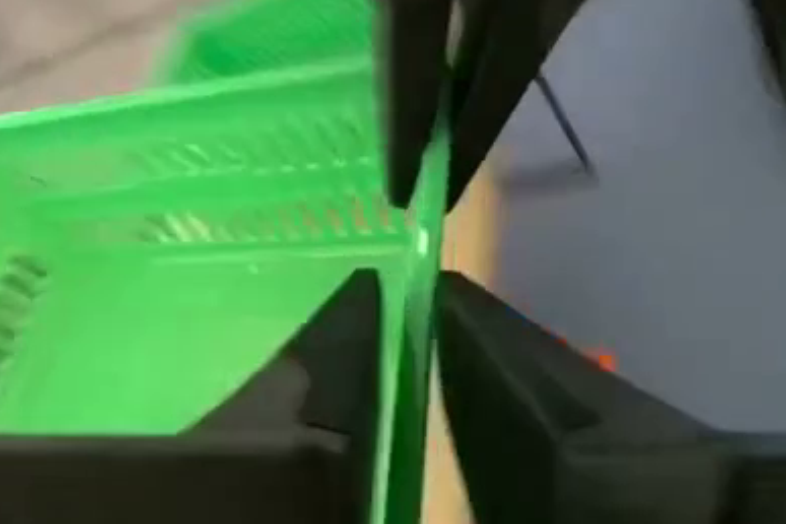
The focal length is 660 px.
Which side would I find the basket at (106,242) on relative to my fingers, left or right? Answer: Left.
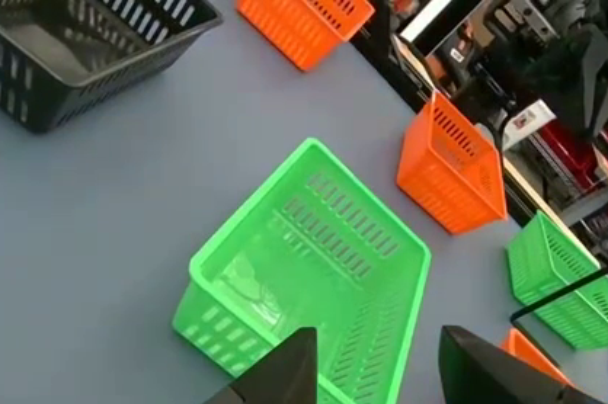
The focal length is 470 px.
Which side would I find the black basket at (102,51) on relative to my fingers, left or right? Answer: Left.
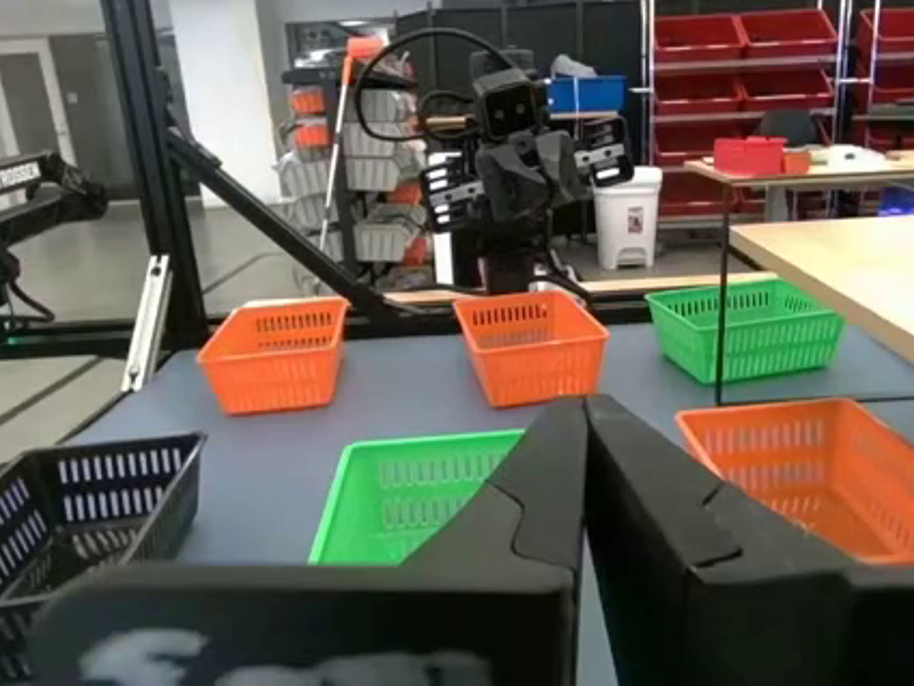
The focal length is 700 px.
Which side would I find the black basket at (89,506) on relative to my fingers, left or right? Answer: Left.
